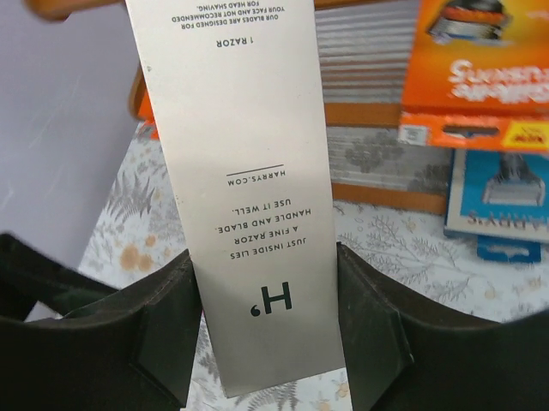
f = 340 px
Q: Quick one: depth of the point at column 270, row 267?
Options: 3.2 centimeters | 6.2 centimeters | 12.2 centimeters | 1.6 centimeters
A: 12.2 centimeters
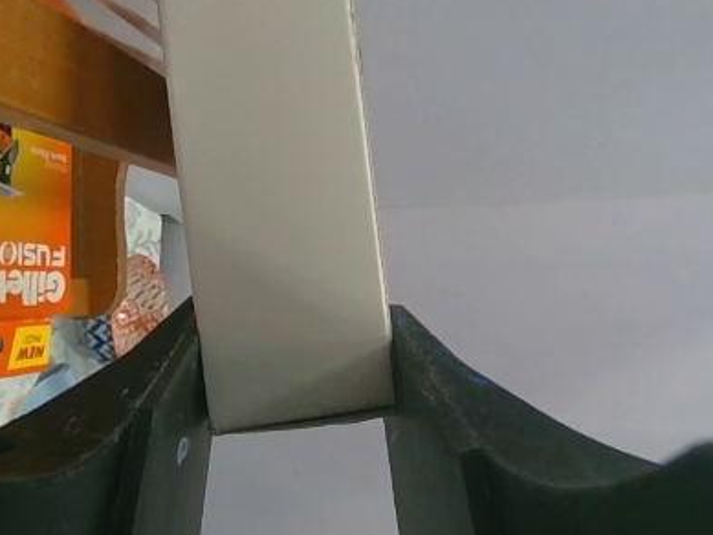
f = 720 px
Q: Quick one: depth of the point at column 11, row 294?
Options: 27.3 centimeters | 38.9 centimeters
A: 27.3 centimeters
